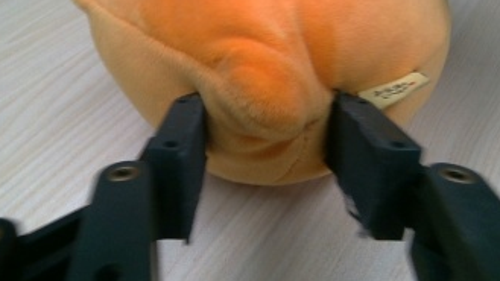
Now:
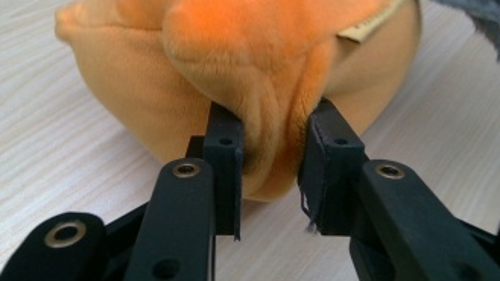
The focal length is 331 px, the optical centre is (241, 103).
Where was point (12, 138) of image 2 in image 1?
[20, 162]
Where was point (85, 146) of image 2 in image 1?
[93, 161]
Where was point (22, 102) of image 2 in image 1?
[25, 124]
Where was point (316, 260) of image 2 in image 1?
[348, 251]
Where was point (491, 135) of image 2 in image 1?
out of view
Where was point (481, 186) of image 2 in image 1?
out of view
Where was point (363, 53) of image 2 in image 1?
moved
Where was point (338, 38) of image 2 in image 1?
moved
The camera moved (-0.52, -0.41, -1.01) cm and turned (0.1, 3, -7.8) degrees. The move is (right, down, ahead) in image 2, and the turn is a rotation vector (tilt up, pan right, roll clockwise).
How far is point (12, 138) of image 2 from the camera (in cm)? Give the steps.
Same point in image 1: (20, 162)
Lens distortion: small
Without the rotation = (20, 162) rotated by (-0.1, -3, 7.8) degrees = (-12, 132)
Disparity in x = -12 - 12 = -24 px
Pixels from centre = -12 - 241 = -253 px
Depth = (focal length * move right - pixels from centre * move ahead) / disparity = (331 * (-0.52) - (-253) * (-1.01)) / (-24) = (-172.12 - 255.53) / (-24) = -427.65 / (-24) = 17.8 cm
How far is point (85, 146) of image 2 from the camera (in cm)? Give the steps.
Same point in image 1: (93, 161)
Lens distortion: small
Without the rotation = (93, 161) rotated by (-0.1, -3, 7.8) degrees = (65, 141)
Disparity in x = 65 - 85 = -20 px
Pixels from centre = 65 - 241 = -176 px
Depth = (focal length * move right - pixels from centre * move ahead) / disparity = (331 * (-0.52) - (-176) * (-1.01)) / (-20) = (-172.12 - 177.76) / (-20) = -349.88 / (-20) = 17.5 cm
